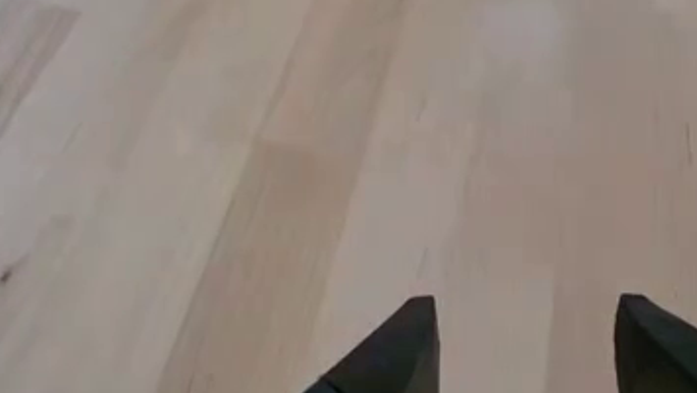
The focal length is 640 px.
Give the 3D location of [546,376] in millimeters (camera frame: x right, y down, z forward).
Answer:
(80, 72, 245)

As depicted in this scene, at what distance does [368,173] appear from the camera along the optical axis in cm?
28.7

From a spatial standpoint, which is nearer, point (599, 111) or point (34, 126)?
point (34, 126)

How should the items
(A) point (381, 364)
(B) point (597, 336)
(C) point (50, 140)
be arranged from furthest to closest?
1. (C) point (50, 140)
2. (B) point (597, 336)
3. (A) point (381, 364)

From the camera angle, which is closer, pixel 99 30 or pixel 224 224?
pixel 224 224

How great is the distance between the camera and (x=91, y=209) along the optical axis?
268mm

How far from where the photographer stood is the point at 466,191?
28.6 centimetres

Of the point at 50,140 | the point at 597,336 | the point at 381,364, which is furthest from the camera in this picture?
the point at 50,140

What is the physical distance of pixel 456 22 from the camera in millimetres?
339

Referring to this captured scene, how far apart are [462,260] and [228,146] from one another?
11.2cm

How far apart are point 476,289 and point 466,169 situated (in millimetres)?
59

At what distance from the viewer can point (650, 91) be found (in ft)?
1.075

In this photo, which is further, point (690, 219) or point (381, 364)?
point (690, 219)

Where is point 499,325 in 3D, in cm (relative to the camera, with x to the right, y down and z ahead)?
(6.2, 5.3, 25.4)

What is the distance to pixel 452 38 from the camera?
0.332 metres

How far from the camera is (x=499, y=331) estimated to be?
0.831 ft

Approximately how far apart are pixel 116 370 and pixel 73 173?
8.4 centimetres

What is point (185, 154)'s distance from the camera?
0.284 metres

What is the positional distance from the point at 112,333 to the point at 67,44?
0.454ft

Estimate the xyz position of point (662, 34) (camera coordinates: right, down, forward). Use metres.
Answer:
(0.183, -0.095, 0.351)

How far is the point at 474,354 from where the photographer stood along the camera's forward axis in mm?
247

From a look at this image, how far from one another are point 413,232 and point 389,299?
0.033m

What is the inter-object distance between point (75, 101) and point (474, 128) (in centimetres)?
17.4
